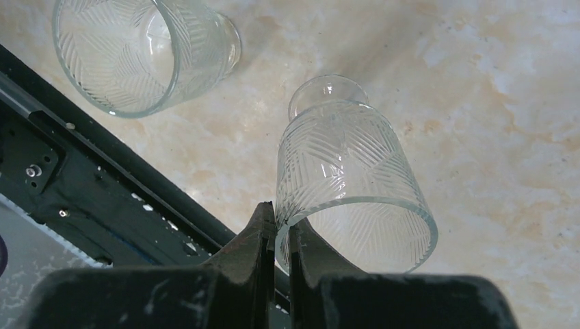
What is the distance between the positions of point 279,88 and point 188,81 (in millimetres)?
106

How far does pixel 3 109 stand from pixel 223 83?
0.750 ft

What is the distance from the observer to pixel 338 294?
0.105 feet

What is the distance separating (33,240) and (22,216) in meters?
0.033

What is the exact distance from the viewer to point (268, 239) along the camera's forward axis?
9.8 cm

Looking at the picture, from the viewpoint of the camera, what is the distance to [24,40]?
266 mm

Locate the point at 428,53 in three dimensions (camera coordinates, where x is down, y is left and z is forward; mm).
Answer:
(-86, -105, 223)

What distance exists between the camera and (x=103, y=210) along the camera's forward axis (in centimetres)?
32.3

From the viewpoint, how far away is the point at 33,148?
29.8 cm

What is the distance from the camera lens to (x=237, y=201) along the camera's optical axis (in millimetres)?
299

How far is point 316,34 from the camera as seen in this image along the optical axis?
0.753ft

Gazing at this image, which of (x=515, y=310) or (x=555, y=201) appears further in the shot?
(x=515, y=310)

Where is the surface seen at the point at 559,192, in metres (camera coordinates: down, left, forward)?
(0.023, -0.230, 0.249)

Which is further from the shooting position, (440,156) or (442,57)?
(440,156)

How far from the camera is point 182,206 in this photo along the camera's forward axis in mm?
315

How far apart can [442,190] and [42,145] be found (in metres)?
0.391

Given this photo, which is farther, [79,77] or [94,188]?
[94,188]
